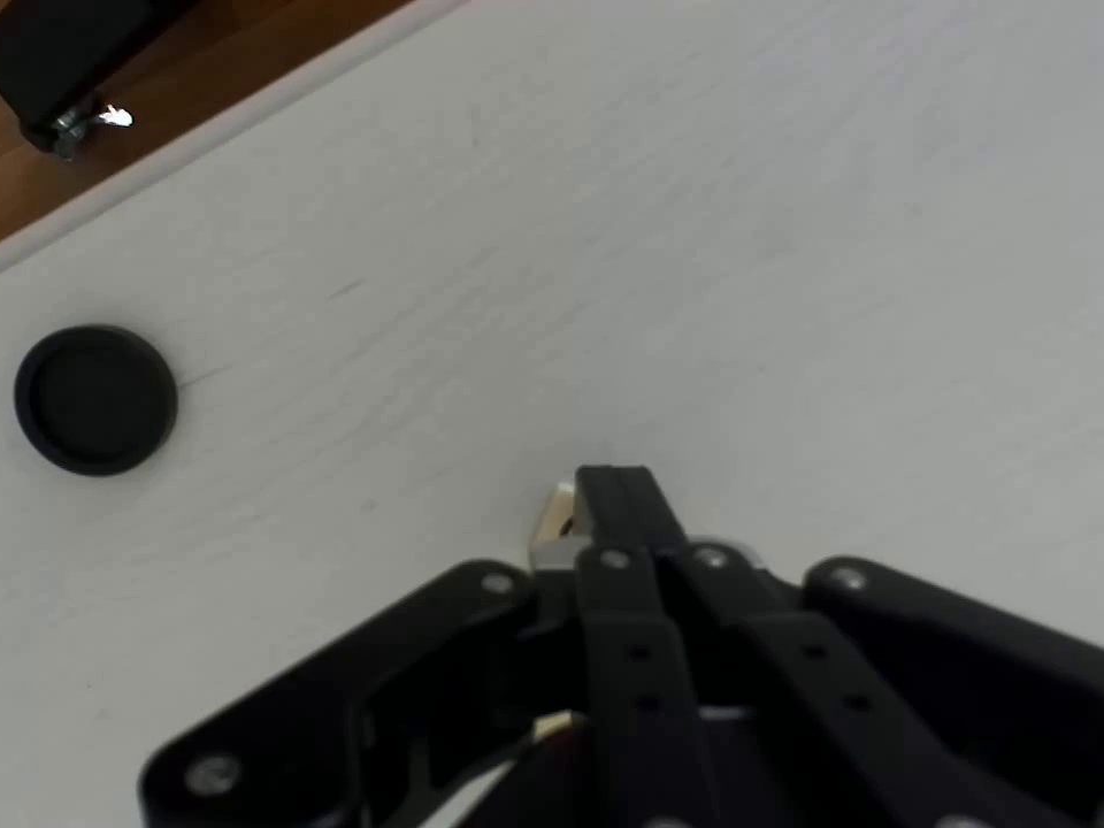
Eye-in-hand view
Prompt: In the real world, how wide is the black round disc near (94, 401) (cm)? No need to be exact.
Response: 3 centimetres

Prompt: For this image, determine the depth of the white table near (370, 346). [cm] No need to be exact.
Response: 17 centimetres

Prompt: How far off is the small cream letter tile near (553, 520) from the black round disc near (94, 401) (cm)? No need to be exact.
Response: 10 centimetres

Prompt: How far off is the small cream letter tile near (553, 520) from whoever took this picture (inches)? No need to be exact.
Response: 7 inches

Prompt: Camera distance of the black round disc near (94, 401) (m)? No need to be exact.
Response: 0.17 metres

